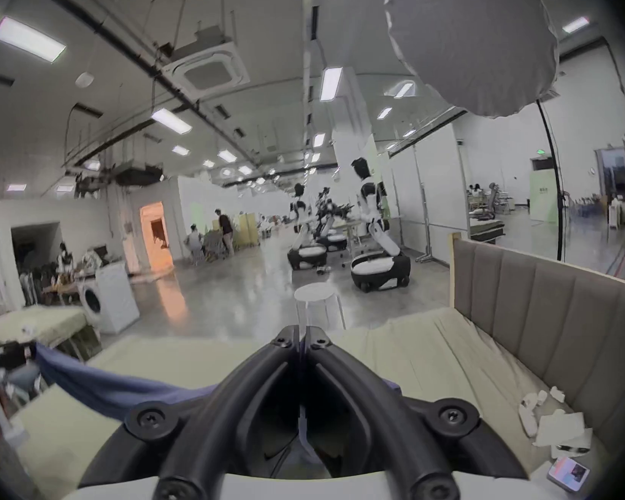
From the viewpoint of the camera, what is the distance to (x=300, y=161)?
27.302 ft

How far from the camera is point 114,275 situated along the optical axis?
2.00 meters

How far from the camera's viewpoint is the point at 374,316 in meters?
1.96

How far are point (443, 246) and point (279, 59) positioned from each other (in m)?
5.67

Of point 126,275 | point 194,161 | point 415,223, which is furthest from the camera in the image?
point 194,161

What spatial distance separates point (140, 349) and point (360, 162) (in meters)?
2.69

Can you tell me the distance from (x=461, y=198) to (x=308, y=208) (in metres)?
2.55

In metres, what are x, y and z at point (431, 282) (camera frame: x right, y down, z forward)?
(1.449, 0.409, 2.384)

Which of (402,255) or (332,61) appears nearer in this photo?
(402,255)

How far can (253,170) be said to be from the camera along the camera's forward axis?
7.83 meters

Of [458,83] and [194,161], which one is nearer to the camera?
[458,83]

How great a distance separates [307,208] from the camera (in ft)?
12.63

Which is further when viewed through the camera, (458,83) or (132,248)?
(132,248)

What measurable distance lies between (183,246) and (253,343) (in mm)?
6949

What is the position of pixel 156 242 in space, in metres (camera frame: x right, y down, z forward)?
(-5.704, -0.201, 6.601)

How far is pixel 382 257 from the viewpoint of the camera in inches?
100.60

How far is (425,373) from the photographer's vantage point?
59.4 cm

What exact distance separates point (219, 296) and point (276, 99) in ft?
21.03

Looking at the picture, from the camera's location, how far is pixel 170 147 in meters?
6.70

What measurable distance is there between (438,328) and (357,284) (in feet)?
5.83

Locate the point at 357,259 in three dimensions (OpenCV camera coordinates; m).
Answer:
(0.580, 0.124, 2.728)

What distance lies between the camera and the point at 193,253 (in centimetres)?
618.4

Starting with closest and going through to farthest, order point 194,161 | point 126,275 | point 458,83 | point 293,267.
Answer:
point 458,83 < point 126,275 < point 293,267 < point 194,161
